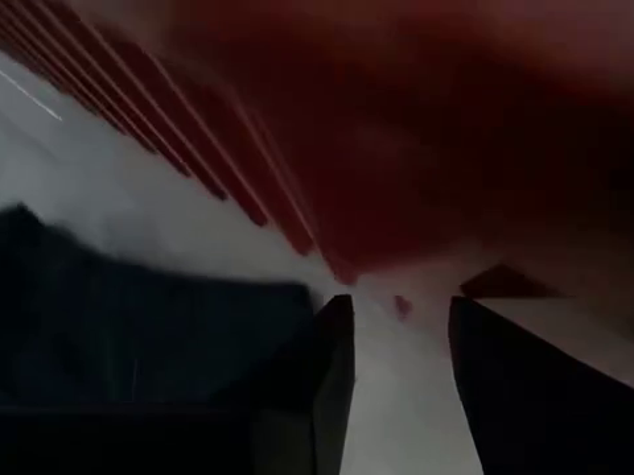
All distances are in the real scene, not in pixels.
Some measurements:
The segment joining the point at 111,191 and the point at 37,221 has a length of 5.8cm.
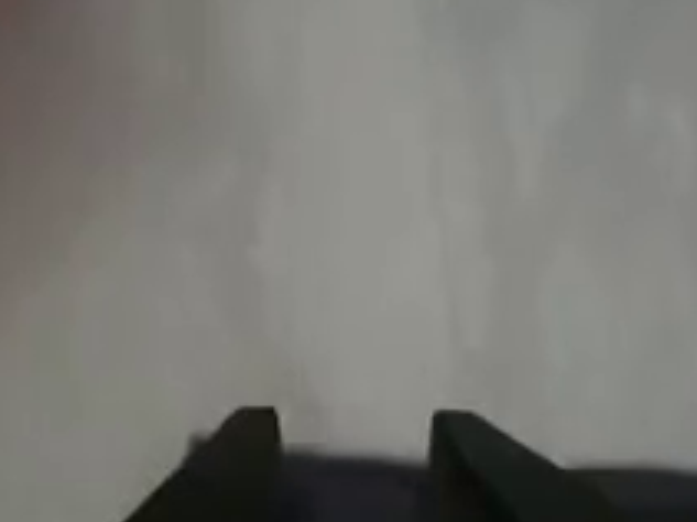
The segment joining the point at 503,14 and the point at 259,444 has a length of 40.6cm.
